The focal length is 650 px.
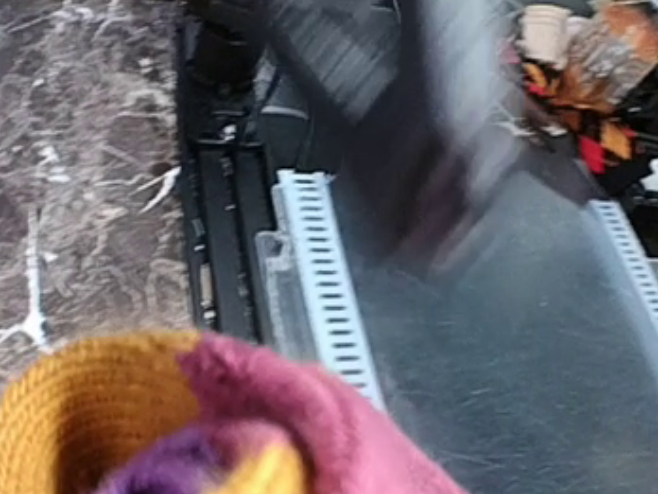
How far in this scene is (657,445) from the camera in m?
0.51

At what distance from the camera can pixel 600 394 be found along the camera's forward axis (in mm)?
524

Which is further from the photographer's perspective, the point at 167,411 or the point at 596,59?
the point at 596,59

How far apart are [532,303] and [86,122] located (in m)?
0.43

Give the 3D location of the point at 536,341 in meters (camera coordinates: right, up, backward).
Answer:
(0.178, -0.081, -0.537)

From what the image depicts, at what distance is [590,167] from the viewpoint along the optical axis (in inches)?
28.83

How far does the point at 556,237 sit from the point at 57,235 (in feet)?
1.54

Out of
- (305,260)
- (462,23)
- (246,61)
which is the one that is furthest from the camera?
(246,61)

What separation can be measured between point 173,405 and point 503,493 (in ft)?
1.41

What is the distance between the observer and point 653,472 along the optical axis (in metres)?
0.49

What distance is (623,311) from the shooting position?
1.975 feet

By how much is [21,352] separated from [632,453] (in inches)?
19.10

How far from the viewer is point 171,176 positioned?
20.76 inches

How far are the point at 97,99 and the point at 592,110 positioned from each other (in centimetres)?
54.6

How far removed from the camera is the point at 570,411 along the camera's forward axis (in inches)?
19.73

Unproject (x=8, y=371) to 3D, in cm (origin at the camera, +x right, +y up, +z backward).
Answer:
(-20.9, -7.7, -38.2)

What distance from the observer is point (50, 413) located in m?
0.06

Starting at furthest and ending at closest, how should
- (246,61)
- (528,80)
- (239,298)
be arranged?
(528,80) → (246,61) → (239,298)

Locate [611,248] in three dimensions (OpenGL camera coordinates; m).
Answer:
(0.306, 0.001, -0.659)

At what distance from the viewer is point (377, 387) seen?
1.508ft

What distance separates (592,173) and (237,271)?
0.47 metres

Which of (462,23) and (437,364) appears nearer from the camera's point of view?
(462,23)
